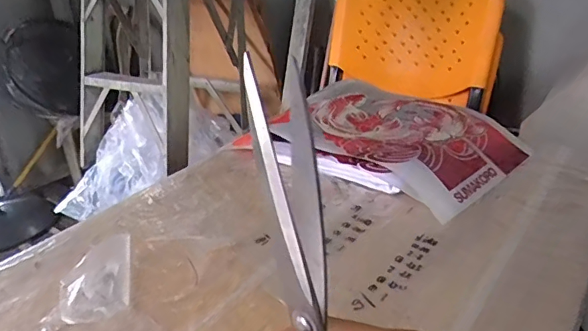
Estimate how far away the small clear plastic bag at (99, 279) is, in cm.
52.9
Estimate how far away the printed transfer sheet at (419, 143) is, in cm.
75.7
